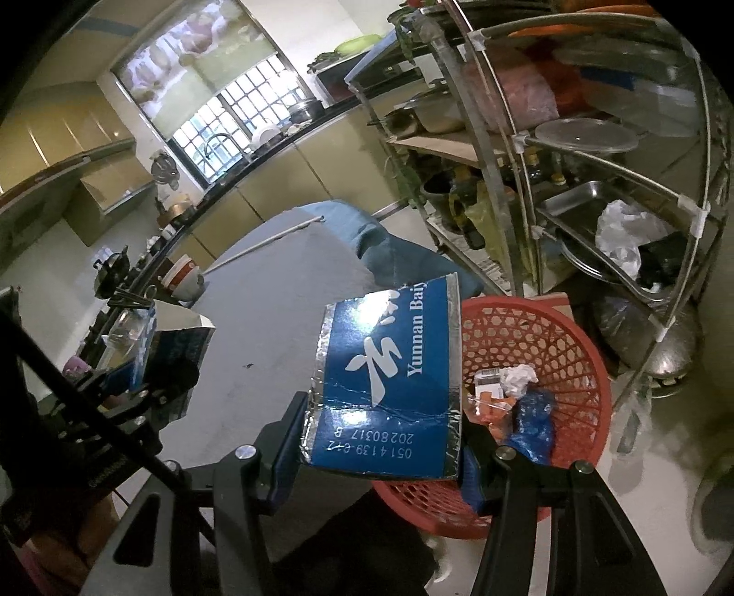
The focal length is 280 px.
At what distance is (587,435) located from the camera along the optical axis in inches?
6.98

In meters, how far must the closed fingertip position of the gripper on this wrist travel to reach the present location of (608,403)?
0.20

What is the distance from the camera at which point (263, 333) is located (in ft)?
1.21

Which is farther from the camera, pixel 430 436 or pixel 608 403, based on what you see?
pixel 608 403

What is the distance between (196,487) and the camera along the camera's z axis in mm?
63

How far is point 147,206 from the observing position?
161.8cm

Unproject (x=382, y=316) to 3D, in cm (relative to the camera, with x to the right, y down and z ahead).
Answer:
(0.4, -0.3, 10.4)

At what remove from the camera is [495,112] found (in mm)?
319

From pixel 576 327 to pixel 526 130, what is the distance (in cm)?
34.3

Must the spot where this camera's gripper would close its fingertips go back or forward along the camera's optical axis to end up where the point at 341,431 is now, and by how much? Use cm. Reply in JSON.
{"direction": "back", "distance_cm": 3.9}

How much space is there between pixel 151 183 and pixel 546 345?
2.57m

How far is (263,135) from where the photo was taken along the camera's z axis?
4.315 ft

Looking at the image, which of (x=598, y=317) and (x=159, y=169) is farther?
(x=159, y=169)

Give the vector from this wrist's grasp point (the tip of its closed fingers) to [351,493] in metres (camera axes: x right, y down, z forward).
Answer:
(-0.022, 0.138, 0.121)

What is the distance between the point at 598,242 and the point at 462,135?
0.43 meters

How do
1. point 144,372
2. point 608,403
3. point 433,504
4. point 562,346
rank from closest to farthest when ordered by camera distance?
point 144,372, point 608,403, point 433,504, point 562,346

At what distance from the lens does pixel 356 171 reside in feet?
4.88

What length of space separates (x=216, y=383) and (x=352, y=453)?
35.2 cm

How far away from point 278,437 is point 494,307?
26.7 centimetres

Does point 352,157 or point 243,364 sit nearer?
point 243,364

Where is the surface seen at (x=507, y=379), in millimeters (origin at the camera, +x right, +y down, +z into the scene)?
(161, 67, 304)

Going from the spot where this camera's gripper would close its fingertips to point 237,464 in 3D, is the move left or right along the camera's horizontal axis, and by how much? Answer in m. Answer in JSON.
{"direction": "left", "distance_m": 0.041}

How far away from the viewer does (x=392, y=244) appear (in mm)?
409

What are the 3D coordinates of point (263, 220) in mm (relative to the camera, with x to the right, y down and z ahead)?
(-665, -631, 1560)

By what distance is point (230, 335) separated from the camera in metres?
0.42

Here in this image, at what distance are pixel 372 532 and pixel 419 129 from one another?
986 mm

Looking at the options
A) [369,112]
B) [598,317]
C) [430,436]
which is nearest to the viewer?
[430,436]
